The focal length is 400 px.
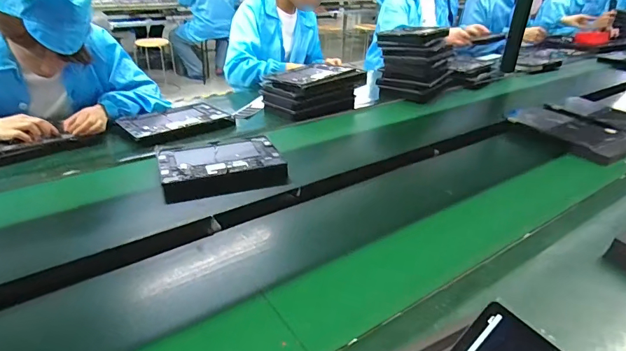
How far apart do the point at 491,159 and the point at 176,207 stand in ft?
4.14

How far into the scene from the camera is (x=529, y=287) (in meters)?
0.58

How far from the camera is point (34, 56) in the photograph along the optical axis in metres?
0.92

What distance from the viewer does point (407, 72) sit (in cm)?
134.4

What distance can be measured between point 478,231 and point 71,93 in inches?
42.99

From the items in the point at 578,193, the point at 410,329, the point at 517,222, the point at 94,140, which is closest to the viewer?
the point at 410,329

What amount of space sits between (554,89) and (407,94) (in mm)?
1536

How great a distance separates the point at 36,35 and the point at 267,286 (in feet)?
2.46

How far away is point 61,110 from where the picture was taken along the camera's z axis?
1.12 metres

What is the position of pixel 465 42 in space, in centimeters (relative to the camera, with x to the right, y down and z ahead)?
(66.5, -58.2, 175.4)

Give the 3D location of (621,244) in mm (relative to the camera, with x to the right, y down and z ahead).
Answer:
(479, 107, 625)

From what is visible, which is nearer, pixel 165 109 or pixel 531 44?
pixel 165 109

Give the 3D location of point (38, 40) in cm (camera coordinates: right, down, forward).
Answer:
(-59.0, -29.0, 86.5)

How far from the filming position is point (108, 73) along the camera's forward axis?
3.752 feet

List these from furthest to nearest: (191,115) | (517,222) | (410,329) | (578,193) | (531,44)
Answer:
1. (531,44)
2. (191,115)
3. (578,193)
4. (517,222)
5. (410,329)

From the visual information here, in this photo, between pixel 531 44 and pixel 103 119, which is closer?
pixel 103 119

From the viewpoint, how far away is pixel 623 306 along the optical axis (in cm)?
56.1

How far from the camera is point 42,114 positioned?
1098 mm

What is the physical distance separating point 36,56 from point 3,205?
0.35 m

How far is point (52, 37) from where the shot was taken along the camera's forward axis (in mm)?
882

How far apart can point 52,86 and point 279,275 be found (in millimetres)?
888

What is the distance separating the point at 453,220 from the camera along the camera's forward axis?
2.417 feet

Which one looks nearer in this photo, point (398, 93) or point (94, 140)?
point (94, 140)
